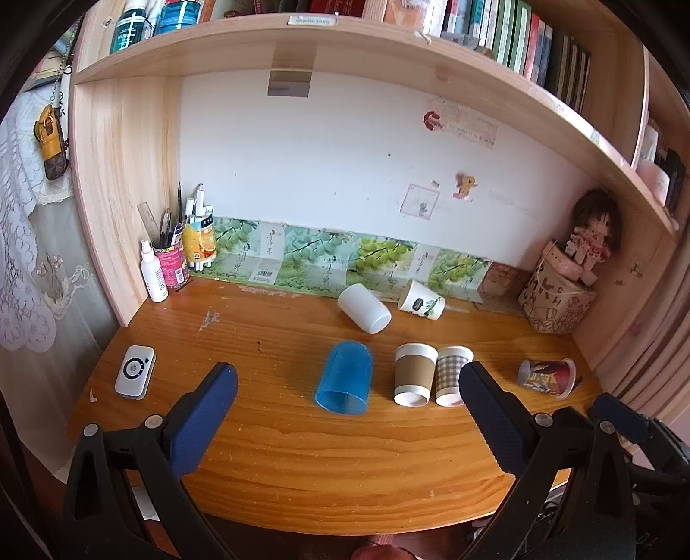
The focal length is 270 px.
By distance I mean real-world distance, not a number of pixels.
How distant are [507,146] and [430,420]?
56.7cm

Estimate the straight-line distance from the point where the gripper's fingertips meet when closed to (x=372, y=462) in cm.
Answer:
26.4

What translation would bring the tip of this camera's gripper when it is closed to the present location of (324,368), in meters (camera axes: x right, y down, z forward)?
(-0.029, 0.081, 0.237)

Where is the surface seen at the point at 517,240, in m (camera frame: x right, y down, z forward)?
(0.448, -0.124, 0.578)

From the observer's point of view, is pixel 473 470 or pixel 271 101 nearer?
pixel 473 470

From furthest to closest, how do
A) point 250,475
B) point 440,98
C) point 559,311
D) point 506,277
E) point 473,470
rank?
point 506,277
point 559,311
point 440,98
point 473,470
point 250,475

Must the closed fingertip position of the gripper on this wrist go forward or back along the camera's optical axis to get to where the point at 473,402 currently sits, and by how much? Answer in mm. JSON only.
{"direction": "back", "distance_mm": 40}

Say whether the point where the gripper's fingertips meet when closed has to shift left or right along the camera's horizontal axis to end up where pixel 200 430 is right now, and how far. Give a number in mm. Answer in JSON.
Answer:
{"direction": "left", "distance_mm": 50}

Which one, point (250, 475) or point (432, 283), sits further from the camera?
point (432, 283)

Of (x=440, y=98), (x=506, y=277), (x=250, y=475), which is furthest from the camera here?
(x=506, y=277)

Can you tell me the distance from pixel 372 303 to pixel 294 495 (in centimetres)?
34.2

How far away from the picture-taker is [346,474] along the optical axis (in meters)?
0.28

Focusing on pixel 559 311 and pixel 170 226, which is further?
pixel 559 311

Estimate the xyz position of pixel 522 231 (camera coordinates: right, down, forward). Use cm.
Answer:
(45.6, -14.6, 56.0)

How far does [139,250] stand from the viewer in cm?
39.8

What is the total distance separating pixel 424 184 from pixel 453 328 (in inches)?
12.47

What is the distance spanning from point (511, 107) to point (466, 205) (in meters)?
0.26

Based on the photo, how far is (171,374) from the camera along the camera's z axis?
337mm

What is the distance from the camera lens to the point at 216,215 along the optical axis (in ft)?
1.82

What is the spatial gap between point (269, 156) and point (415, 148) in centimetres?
29.6

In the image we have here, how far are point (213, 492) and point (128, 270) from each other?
0.41m

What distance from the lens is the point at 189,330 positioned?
416 millimetres

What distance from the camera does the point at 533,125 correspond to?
0.33 m

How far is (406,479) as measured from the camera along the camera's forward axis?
282 mm

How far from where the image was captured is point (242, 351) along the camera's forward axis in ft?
1.34

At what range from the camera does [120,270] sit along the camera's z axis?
0.35 meters

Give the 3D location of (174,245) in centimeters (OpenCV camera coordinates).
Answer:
(-33.6, -8.3, 43.8)
